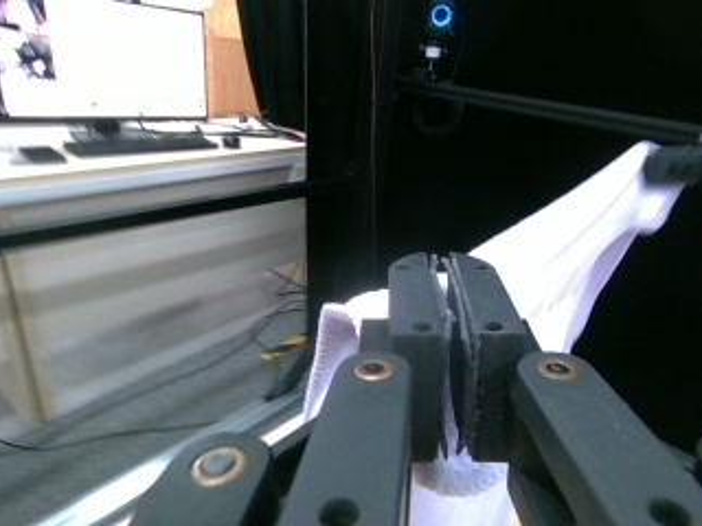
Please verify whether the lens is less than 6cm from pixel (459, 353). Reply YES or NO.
NO

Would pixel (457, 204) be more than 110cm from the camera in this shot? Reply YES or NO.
YES

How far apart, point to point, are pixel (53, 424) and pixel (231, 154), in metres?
Around 0.955m, point to point.

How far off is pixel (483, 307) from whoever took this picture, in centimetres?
Roughly 8.5cm.

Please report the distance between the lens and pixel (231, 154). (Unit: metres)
Somewhere near 1.573m.

